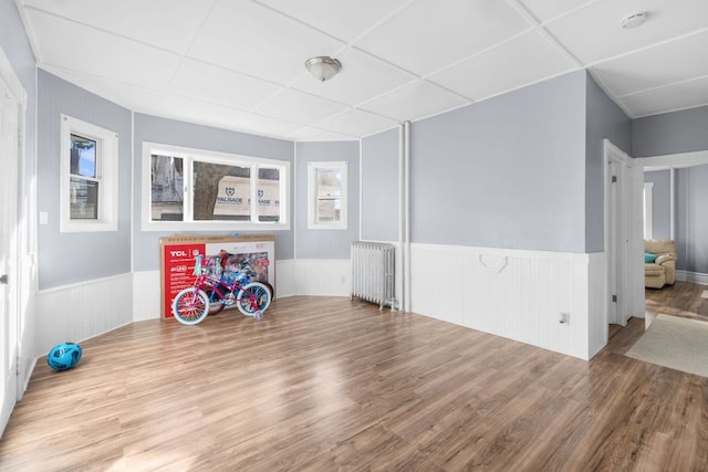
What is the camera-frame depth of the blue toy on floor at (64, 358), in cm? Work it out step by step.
Edge pixels: (46, 356), (81, 356)
Physical span across the line of sight: about 30.0 cm
Apparent span = 81 - 46 = 35 px
Focal length: about 320 px
Distance = focal length * physical span / apparent span = 320 * 30.0 / 35 = 274.3 cm
